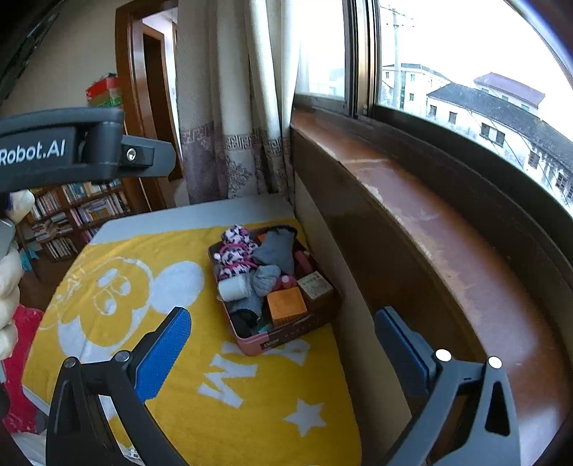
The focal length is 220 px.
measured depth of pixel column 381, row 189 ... 20.2cm
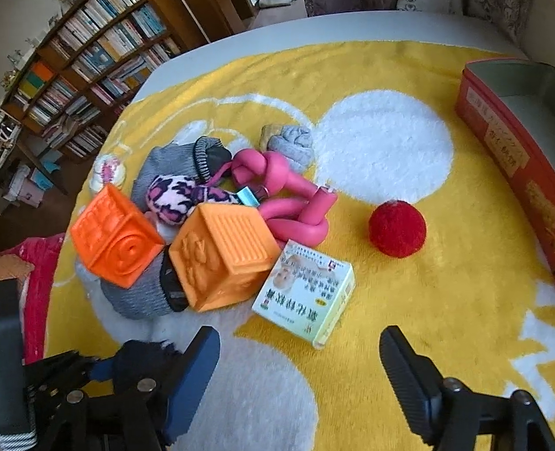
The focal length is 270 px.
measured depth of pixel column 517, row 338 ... 12.4cm
